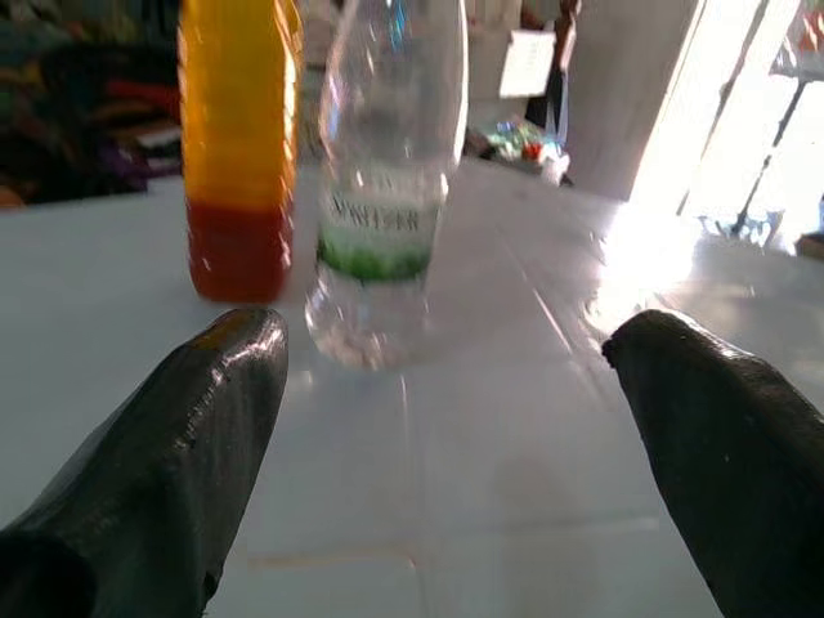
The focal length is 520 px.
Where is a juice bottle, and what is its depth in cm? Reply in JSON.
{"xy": [238, 52], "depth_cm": 24.7}
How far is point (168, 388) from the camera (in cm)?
6.8
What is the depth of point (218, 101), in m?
0.26
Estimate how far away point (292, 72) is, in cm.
26.6
